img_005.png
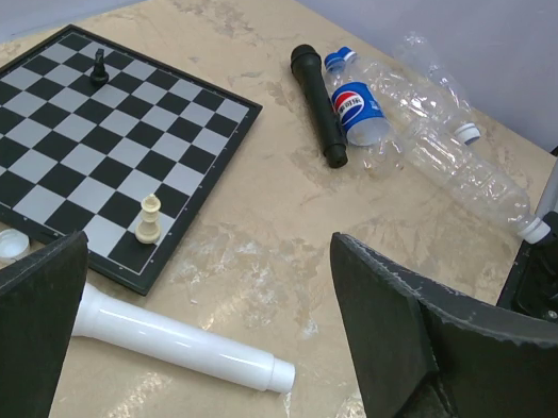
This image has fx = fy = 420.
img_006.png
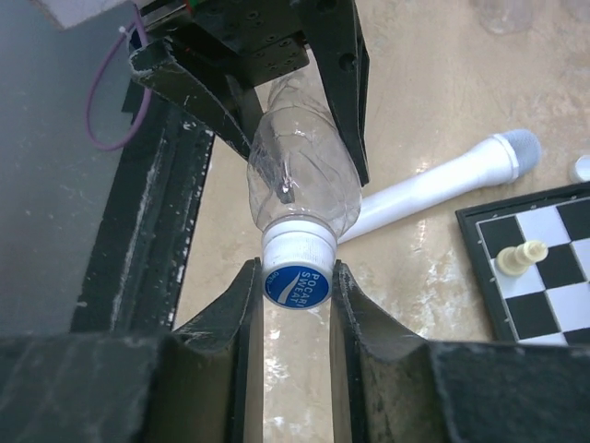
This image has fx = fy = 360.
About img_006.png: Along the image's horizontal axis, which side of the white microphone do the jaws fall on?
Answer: left
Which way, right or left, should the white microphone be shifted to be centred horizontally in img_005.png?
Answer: right
